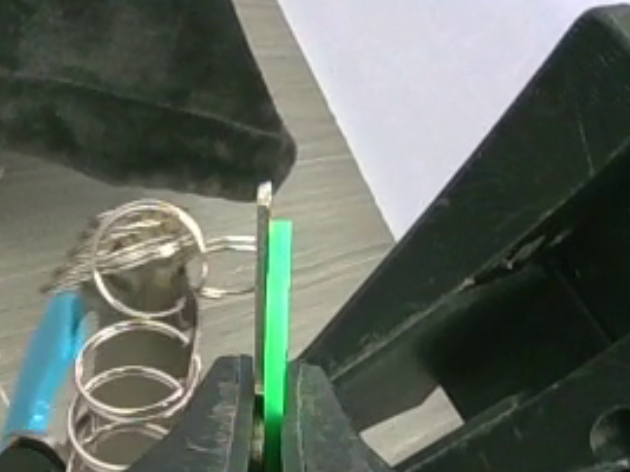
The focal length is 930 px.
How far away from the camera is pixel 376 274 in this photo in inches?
6.75

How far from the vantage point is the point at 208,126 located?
46.7cm

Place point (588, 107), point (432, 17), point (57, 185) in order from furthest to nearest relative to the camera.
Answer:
point (432, 17), point (57, 185), point (588, 107)

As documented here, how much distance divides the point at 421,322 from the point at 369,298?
0.011 m

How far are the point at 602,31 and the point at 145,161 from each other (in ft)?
1.071

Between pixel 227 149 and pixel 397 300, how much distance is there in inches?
12.83

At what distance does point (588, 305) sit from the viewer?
0.178 m

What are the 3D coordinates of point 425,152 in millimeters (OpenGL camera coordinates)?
(94, 71, -804)

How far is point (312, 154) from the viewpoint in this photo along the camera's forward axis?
0.746m

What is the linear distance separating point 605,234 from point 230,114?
12.70 inches

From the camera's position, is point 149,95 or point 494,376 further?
point 149,95

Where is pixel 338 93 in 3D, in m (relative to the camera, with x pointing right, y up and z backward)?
(0.021, 0.129, -0.849)

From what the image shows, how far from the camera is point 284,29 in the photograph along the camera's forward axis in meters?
0.803

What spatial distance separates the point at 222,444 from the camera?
104mm

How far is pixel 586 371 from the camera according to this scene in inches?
5.92

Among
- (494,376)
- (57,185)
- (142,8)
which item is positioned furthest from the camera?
(57,185)

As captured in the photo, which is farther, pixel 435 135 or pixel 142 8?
pixel 435 135

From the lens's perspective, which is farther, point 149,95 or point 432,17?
point 432,17

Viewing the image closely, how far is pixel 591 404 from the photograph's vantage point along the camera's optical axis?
0.149 meters

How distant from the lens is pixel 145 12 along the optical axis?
16.32 inches

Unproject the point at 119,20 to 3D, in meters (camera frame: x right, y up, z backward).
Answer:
(-0.087, 0.095, -0.410)
